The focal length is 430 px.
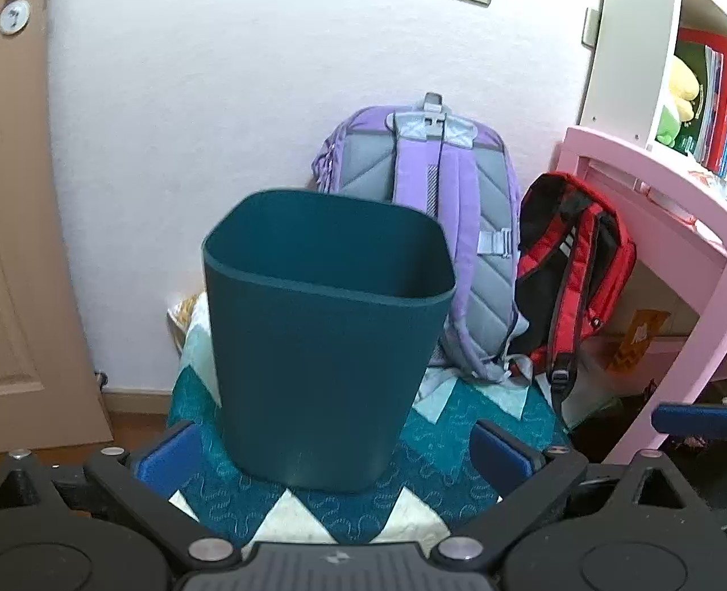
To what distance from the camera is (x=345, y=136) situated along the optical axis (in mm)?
611

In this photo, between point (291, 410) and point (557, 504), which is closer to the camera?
point (557, 504)

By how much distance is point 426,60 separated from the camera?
0.644 meters

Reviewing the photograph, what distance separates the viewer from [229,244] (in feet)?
1.365

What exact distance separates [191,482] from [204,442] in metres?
0.064

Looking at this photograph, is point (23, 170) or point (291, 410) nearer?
point (291, 410)

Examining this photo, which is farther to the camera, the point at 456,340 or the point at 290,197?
the point at 456,340

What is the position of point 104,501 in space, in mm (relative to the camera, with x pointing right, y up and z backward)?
(-56, -44, -72)

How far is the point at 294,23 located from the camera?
0.574 m

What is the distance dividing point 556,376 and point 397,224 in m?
0.381

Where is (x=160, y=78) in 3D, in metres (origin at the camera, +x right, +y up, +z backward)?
(-0.323, 0.360, -0.575)

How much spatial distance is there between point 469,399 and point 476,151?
0.391 m

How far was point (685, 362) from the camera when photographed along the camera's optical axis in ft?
1.503

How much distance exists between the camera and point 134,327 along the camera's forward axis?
0.812m

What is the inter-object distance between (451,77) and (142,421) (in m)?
1.016

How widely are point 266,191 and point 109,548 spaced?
460 mm

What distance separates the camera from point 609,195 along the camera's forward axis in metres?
0.655

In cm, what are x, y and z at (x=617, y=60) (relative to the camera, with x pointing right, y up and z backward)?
(47.2, 43.8, -59.6)

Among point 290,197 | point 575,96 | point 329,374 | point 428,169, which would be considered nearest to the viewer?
point 329,374

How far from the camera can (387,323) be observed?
1.046 feet

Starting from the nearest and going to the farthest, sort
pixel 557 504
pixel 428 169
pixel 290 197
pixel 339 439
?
pixel 557 504, pixel 339 439, pixel 290 197, pixel 428 169

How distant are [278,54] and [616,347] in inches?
41.27

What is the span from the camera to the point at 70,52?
1.633ft
